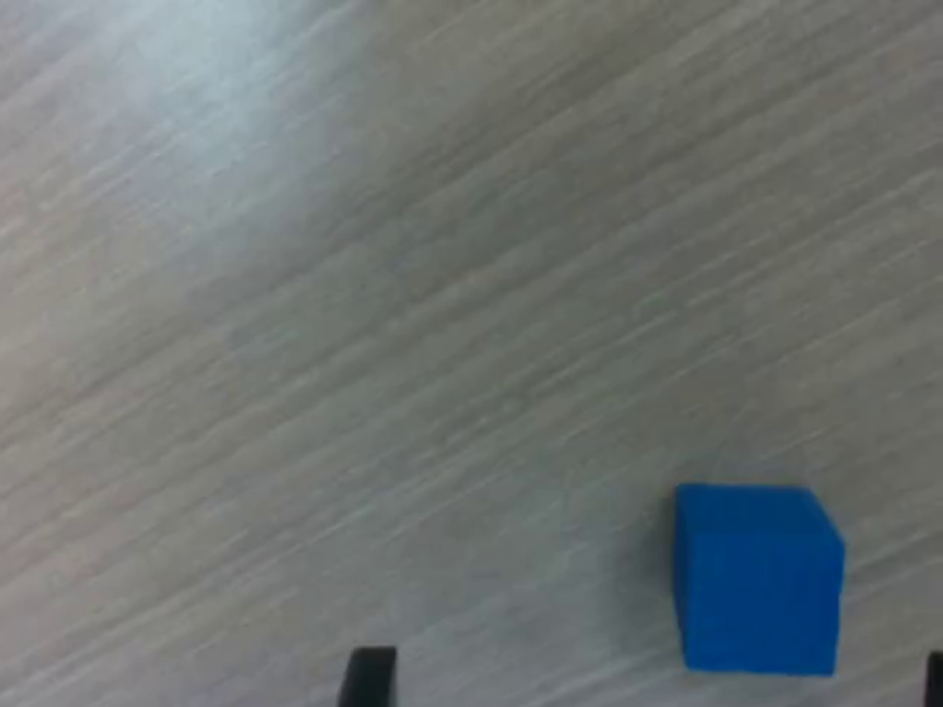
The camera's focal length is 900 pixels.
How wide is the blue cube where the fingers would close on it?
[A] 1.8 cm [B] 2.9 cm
[B]
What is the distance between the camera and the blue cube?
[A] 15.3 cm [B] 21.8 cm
[A]
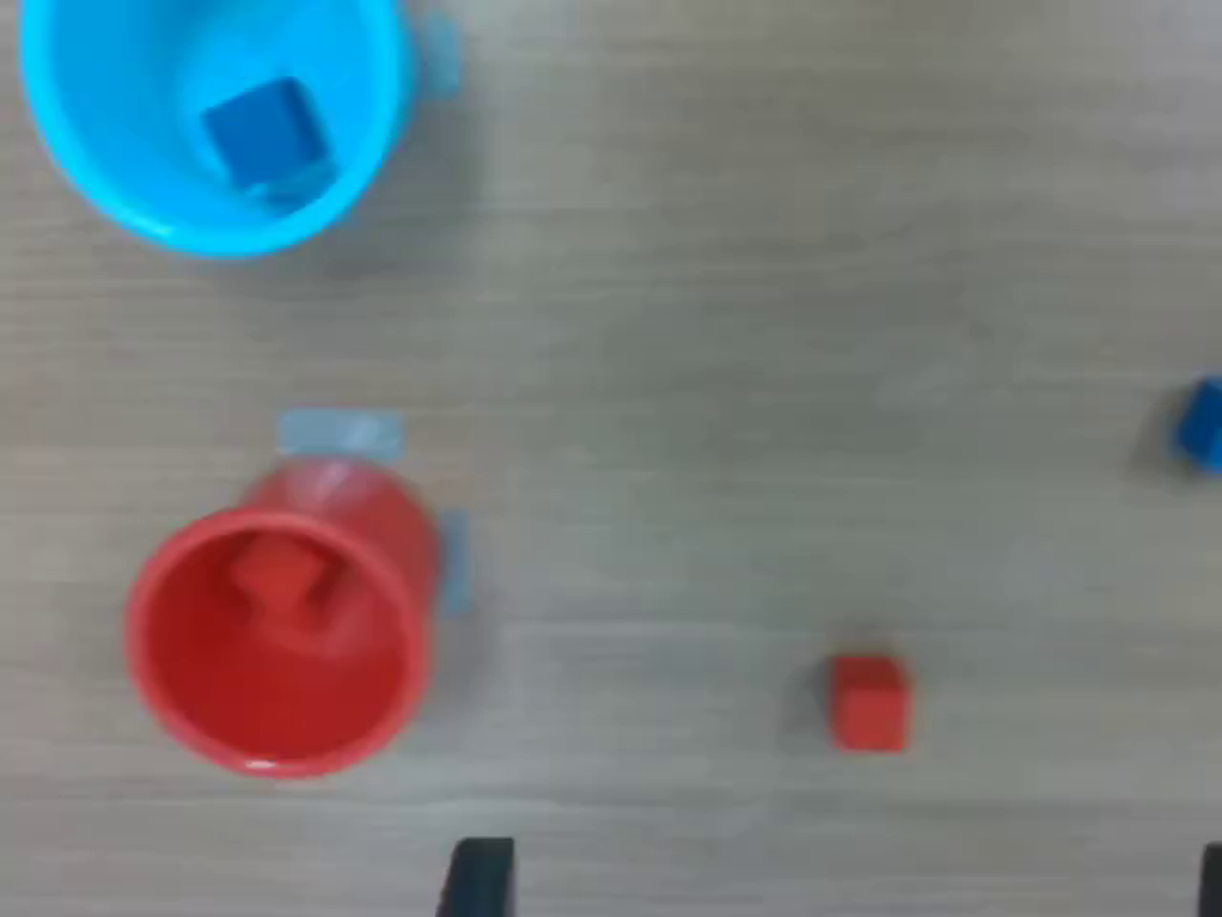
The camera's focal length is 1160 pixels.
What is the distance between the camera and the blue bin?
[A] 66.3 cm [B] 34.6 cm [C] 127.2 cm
[B]
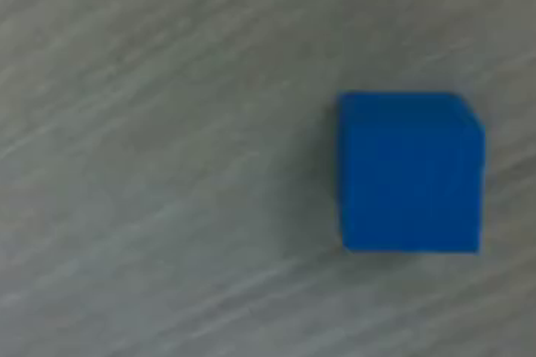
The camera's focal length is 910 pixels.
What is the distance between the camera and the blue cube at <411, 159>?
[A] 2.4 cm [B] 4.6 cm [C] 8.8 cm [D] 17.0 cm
[D]
